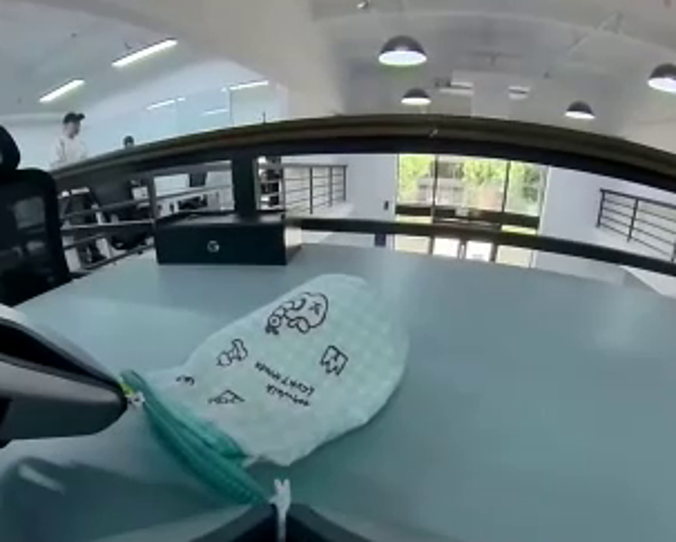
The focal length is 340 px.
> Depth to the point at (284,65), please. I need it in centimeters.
It's 430.7 cm away.
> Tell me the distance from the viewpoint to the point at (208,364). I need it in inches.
7.4 in from the camera.
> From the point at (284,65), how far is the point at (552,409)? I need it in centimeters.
I get 505.9 cm.
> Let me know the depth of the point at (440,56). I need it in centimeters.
Somewhere near 531.9 cm.
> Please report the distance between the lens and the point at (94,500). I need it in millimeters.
Depth: 128 mm.
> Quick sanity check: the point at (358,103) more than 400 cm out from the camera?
Yep.
